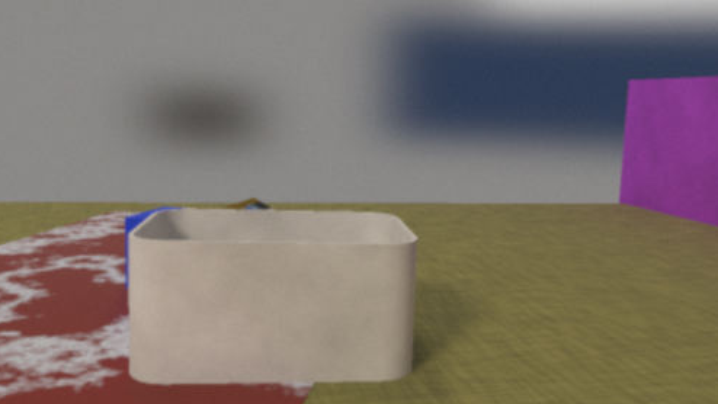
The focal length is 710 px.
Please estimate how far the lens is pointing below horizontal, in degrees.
8°
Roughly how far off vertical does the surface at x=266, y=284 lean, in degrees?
0°
